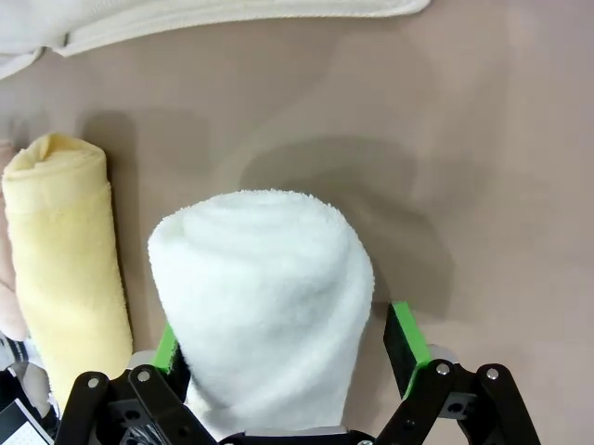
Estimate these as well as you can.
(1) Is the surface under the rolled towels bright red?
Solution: No, the surface is a plain beige-brown colour.
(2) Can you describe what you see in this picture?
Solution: A rolled white towel sits between my black and green gripper fingers on a beige surface, with a rolled yellow towel to its left, white fabric along the top and some partly visible items at the left edge.
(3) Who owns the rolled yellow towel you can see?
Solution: I can't tell who owns it from a photo.
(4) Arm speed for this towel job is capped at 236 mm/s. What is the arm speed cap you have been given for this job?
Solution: The arm speed cap is 236 mm/s.
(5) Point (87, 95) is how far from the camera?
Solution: About 201mm from the camera.
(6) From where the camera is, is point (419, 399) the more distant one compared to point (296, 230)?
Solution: No.
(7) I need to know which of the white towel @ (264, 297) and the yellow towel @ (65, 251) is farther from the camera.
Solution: The farther one is the yellow towel.
